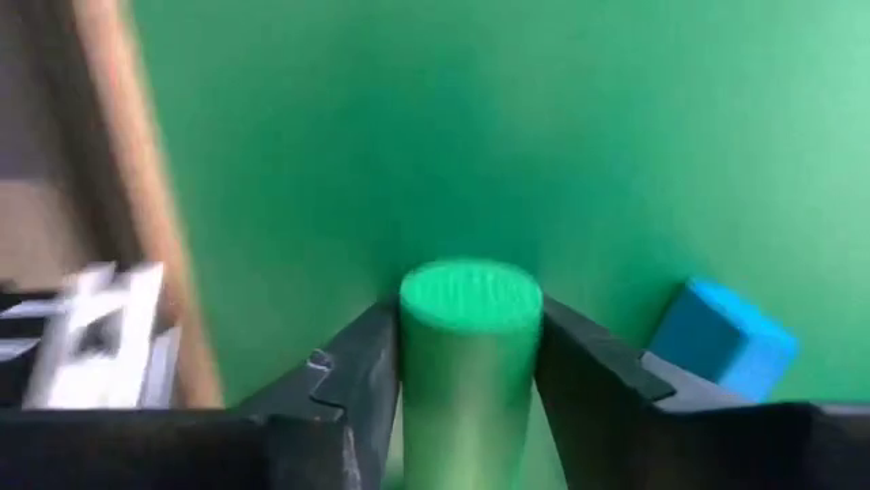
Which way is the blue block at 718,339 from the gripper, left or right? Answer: Right
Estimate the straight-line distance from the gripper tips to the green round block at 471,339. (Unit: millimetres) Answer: 28 mm
